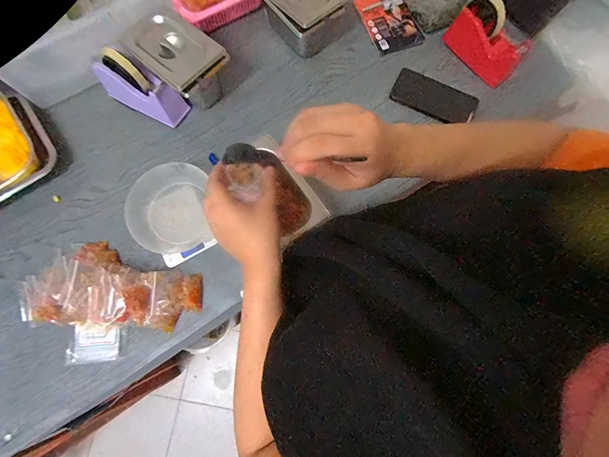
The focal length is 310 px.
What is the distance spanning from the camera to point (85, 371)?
51.9 centimetres

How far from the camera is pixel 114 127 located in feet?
2.01

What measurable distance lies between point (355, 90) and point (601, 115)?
556 millimetres

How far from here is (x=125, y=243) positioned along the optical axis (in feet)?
1.85

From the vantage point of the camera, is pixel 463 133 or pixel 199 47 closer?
pixel 463 133

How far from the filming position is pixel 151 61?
0.53 metres

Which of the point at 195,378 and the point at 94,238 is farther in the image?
the point at 195,378

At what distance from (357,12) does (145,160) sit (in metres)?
0.55

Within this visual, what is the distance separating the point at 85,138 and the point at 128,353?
0.42m

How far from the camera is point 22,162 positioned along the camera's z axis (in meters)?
0.56

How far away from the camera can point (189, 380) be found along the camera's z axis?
4.155 ft

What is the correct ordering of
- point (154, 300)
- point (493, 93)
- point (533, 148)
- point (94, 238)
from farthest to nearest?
point (493, 93)
point (94, 238)
point (154, 300)
point (533, 148)

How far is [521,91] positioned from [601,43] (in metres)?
0.15

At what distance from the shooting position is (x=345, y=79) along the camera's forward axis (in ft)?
2.07

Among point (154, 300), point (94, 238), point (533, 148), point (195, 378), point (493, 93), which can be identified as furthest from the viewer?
point (195, 378)

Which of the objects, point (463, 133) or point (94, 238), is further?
point (94, 238)

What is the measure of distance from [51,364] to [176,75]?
1.779 ft

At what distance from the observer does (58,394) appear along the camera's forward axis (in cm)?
51.9

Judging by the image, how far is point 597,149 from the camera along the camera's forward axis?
0.27 m

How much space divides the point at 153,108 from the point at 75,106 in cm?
17.7

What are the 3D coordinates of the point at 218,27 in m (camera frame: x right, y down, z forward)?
(-0.182, -0.425, 0.645)

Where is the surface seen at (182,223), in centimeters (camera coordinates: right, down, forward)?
(-22.3, -1.0, 55.9)

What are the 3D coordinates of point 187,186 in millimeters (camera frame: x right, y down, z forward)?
(-212, -77, 555)
